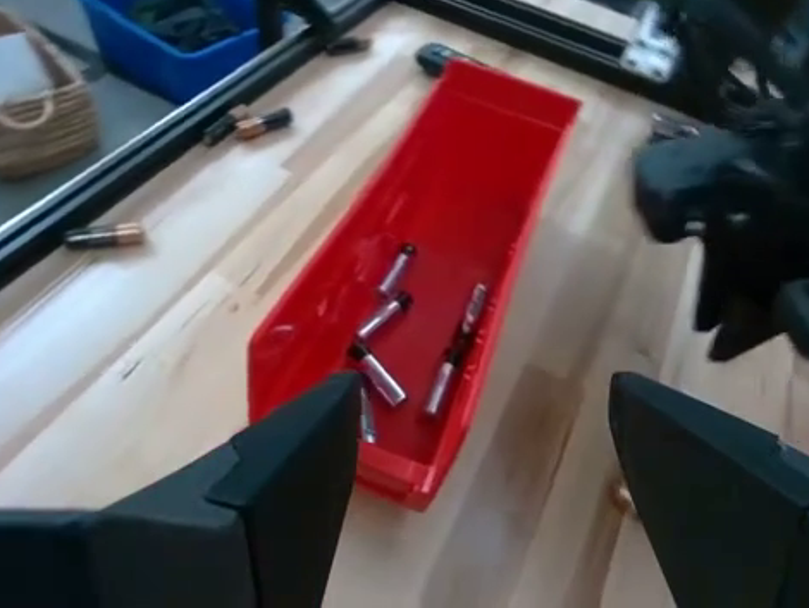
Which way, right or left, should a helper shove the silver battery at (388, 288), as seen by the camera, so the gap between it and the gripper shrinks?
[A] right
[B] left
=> [A] right
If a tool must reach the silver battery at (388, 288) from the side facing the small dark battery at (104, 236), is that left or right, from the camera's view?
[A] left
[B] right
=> [A] left
